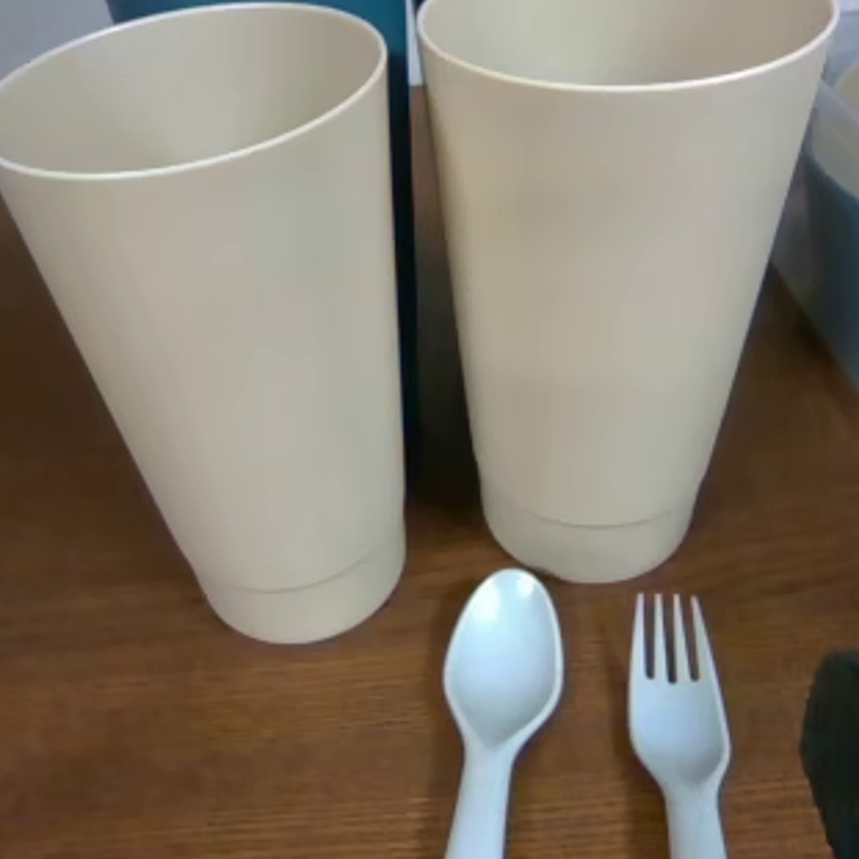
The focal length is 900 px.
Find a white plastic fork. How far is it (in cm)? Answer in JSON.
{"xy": [675, 700], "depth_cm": 24.5}
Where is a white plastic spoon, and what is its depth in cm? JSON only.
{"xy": [504, 658], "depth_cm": 25.7}
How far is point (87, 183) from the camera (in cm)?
16.4
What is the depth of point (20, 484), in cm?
34.7
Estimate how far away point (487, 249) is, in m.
0.213
